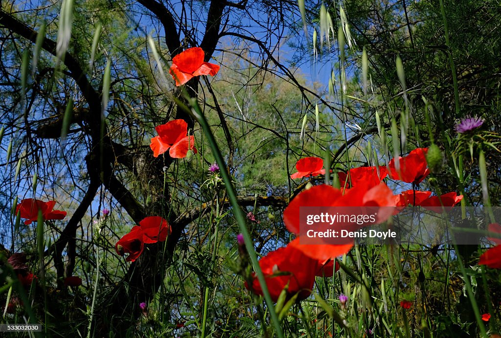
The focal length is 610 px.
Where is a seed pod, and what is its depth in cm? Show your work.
Pixel: (434, 159)
Opposite edges: (433, 144), (436, 173)
Size in the image = sqrt((436 - 433)^2 + (173 - 144)^2) = 29 px
True size: about 2.2 cm
Depth = focal length * true size / size in the image = 610 * 2.2 / 29 = 46.3 cm
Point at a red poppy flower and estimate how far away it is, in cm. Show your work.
Pixel: (335, 200)
Opposite edges: (288, 230), (392, 193)
Size in the image = sqrt((392 - 288)^2 + (230 - 193)^2) = 110 px
True size: about 7.5 cm
Depth = focal length * true size / size in the image = 610 * 7.5 / 110 = 41.6 cm
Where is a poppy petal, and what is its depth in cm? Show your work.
Pixel: (322, 249)
Opposite edges: (288, 244), (351, 249)
Size in the image = sqrt((351 - 288)^2 + (249 - 244)^2) = 63 px
True size: about 4.1 cm
Depth = focal length * true size / size in the image = 610 * 4.1 / 63 = 39.7 cm
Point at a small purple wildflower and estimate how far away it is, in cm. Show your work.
Pixel: (468, 124)
Opposite edges: (455, 129), (483, 119)
Size in the image = sqrt((483 - 455)^2 + (129 - 119)^2) = 30 px
True size: about 2.5 cm
Depth = focal length * true size / size in the image = 610 * 2.5 / 30 = 50.8 cm
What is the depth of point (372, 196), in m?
0.40
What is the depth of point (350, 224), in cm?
42.5
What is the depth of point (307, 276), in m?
0.42
